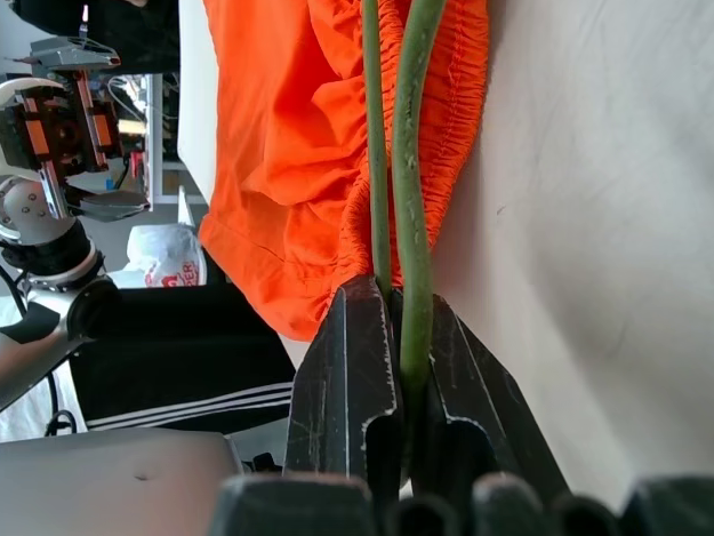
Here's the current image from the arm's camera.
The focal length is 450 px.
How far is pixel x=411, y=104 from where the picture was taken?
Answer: 7.3 cm
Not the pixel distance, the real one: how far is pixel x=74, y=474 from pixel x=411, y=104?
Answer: 30.8 cm
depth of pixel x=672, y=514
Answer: 4.5 cm
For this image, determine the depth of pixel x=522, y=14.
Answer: 11.2 cm
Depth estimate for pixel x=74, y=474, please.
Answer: 27.1 cm
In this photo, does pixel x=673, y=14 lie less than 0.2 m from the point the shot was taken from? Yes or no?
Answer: yes
